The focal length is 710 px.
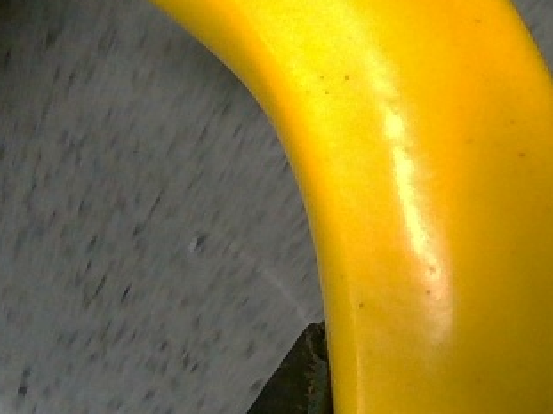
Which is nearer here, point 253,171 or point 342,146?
point 342,146

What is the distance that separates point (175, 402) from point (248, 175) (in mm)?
58

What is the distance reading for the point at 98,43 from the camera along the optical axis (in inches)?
7.93

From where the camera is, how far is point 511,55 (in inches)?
3.14

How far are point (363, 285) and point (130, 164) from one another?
12.2cm

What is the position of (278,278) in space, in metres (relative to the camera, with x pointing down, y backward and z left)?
(0.017, -0.176, -0.001)

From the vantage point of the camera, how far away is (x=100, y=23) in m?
0.203

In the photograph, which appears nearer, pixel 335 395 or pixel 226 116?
pixel 335 395

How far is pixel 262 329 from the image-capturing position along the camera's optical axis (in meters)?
0.173

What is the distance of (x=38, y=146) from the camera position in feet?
0.630

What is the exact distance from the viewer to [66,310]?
0.581 feet

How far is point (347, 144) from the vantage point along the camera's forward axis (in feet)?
0.260

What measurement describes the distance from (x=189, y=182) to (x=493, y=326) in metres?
0.124

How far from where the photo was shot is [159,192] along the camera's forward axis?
0.609 feet

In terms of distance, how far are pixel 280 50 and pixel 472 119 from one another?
0.025 meters

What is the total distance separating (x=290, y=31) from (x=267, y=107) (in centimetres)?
1.1

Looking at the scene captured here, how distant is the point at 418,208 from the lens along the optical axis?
75 mm

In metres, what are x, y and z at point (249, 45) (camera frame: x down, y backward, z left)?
(-0.020, -0.088, 0.003)

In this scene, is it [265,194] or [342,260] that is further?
[265,194]

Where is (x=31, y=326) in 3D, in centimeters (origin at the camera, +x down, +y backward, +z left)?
(2.8, -17.6, 5.7)
